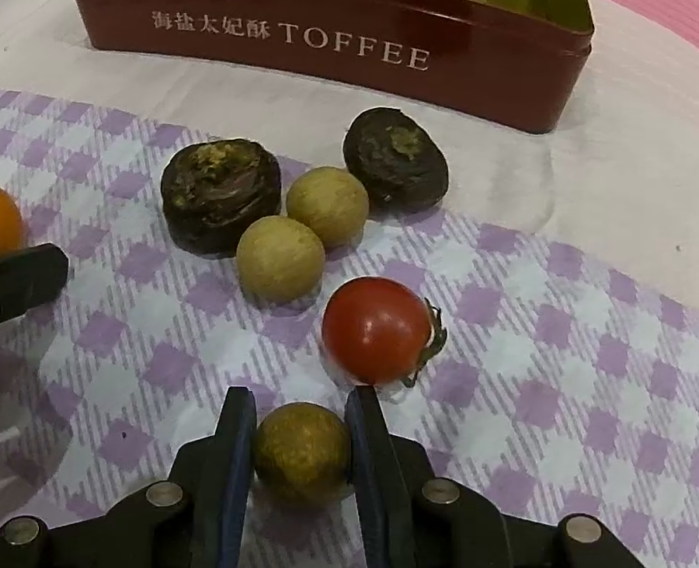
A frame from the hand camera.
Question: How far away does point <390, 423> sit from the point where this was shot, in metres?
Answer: 0.128 m

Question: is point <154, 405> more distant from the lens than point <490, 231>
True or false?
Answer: False

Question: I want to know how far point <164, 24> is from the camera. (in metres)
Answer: 0.179 m

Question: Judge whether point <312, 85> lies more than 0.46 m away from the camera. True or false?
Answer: False

